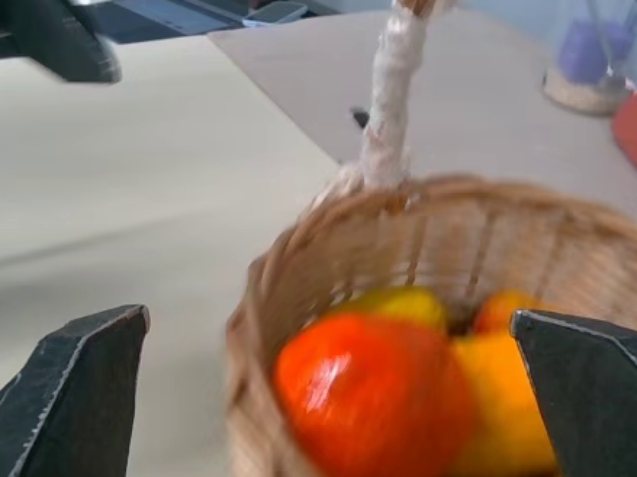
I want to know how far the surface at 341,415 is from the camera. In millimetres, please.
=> It's roughly 174 millimetres from the lens.
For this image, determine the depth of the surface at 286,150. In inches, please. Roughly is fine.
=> 19 inches, roughly.
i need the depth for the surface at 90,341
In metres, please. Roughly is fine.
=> 0.07 metres from the camera.
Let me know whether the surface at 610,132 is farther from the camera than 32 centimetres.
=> yep
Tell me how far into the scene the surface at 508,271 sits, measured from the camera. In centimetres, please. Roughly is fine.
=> The camera is 30 centimetres from the surface at 508,271.
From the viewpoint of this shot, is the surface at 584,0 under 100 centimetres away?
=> yep
